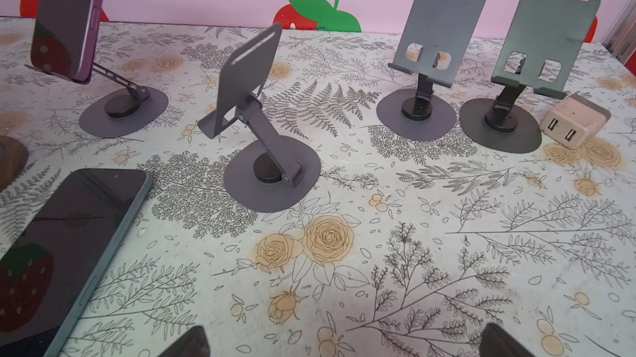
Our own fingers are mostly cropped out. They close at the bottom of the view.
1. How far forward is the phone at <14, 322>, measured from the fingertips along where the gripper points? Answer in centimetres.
5.5 centimetres forward.
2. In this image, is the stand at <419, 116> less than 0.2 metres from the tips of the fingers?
No
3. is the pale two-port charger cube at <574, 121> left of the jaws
No
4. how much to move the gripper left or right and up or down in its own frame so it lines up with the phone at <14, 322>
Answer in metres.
It's 0.198 metres to the left and 0.060 metres down.
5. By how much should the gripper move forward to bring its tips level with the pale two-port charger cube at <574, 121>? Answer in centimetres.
19.6 centimetres forward.
